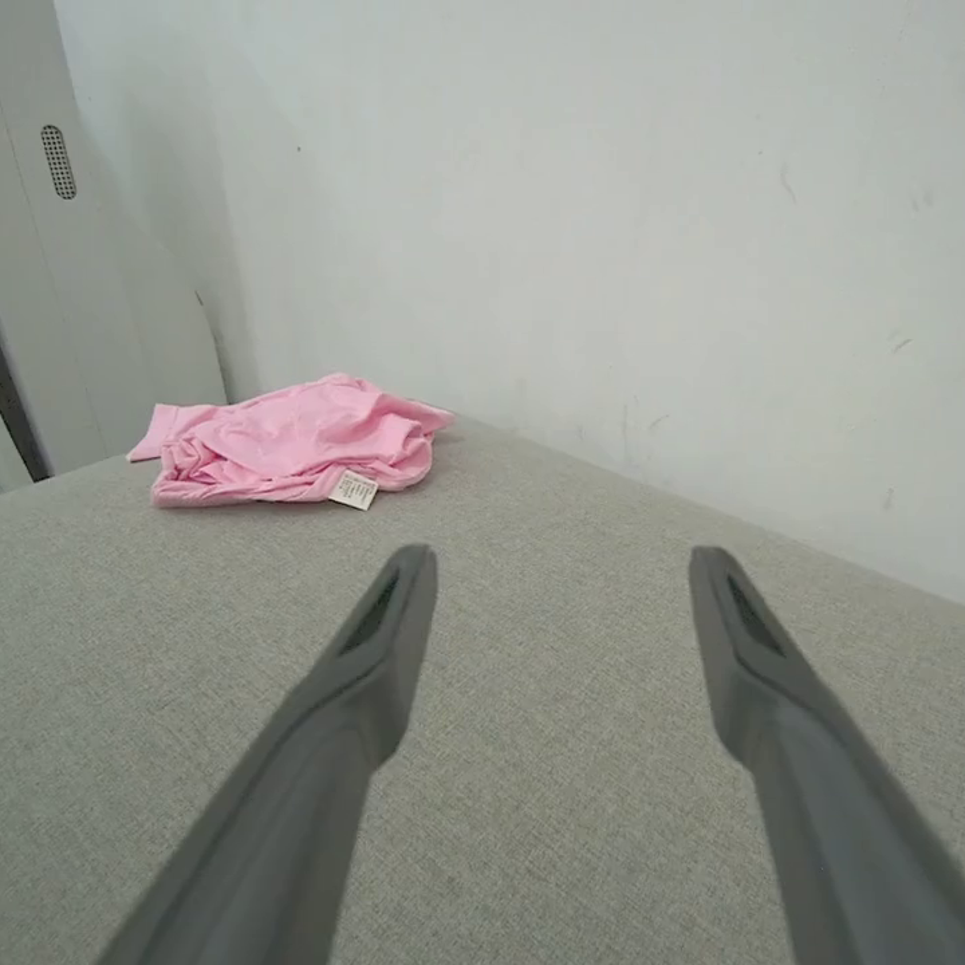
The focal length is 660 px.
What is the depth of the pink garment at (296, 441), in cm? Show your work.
True size ≈ 21.0 cm
Endpoints: (160, 459), (451, 421)
Apparent size = sqrt((451 - 160)^2 + (459 - 421)^2) = 293 px
Distance = focal length * true size / apparent size = 660 * 21.0 / 293 = 47.3 cm
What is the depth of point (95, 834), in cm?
24.4
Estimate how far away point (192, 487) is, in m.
0.431
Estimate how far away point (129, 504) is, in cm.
44.3
